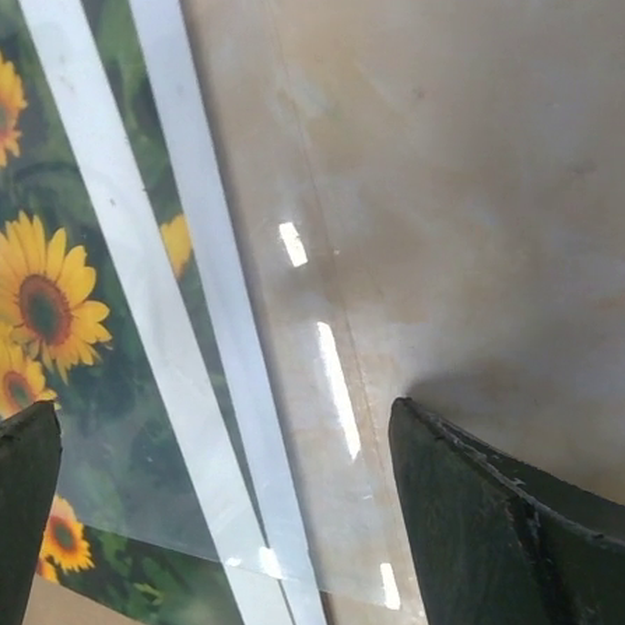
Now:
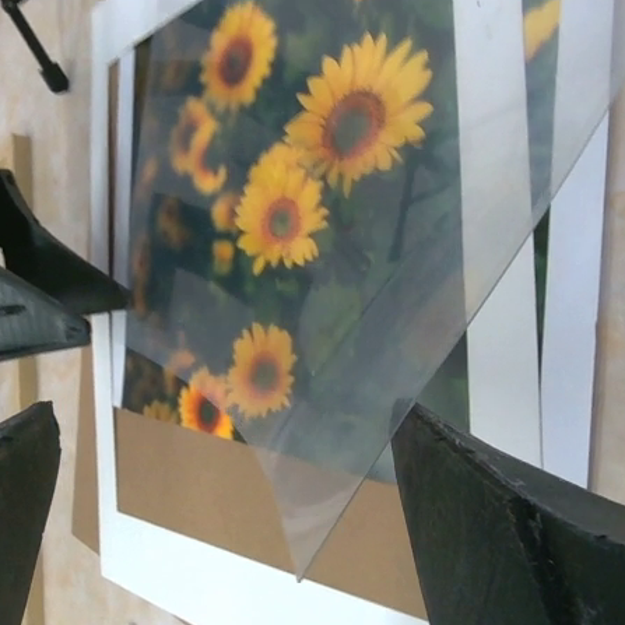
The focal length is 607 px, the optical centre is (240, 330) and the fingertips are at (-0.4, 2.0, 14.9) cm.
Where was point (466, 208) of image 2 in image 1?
[174, 422]
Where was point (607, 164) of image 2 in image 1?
[276, 403]
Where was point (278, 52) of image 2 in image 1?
out of view
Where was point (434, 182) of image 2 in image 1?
[136, 387]
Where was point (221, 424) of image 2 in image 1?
[45, 570]
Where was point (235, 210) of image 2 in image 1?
out of view
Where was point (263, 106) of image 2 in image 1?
out of view
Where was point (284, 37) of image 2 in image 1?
out of view
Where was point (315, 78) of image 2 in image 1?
out of view
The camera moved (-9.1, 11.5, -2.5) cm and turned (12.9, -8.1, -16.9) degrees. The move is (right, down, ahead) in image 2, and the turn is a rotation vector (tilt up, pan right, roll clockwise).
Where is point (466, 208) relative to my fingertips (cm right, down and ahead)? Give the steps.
Same point in image 1: (174, 422)
Lens distortion: small
With the camera's turn undone = (174, 422) rotated by (-12.9, 8.1, 16.9) degrees = (212, 554)
Parallax in y = 554 - 208 = 346 px
Pixels from centre = 554 - 330 = 224 px
Depth = (focal length * move down - pixels from centre * move ahead) / parallax = (607 * 11.5 - 224 * (-2.5)) / 346 = (6980.5 - (-560)) / 346 = 7540.5 / 346 = 21.8 cm
Right of the camera = (x - centre x) * depth / focal length = (466 - 240) * 21.8 / 607 = 8.1 cm
Down from the camera = (y - centre y) * depth / focal length = (208 - 330) * 21.8 / 607 = -4.4 cm
Offset = (right, down, depth) - fingertips = (8.1, -4.4, 21.8) - (-0.4, 2.0, 14.9) = (8.5, -6.4, 6.9) cm
Between the fingers? no
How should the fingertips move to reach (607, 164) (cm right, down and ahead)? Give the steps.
Same point in image 1: (276, 403)
Lens distortion: small
With the camera's turn undone = (276, 403) rotated by (-12.9, 8.1, 16.9) degrees = (321, 570)
Parallax in y = 570 - 164 = 406 px
Pixels from centre = 570 - 330 = 240 px
Depth = (focal length * move down - pixels from centre * move ahead) / parallax = (607 * 11.5 - 240 * (-2.5)) / 406 = (6980.5 - (-600)) / 406 = 7580.5 / 406 = 18.7 cm
Right of the camera = (x - centre x) * depth / focal length = (607 - 240) * 18.7 / 607 = 11.3 cm
Down from the camera = (y - centre y) * depth / focal length = (164 - 330) * 18.7 / 607 = -5.1 cm
Offset = (right, down, depth) - fingertips = (11.3, -5.1, 18.7) - (-0.4, 2.0, 14.9) = (11.7, -7.1, 3.8) cm
Between the fingers? no
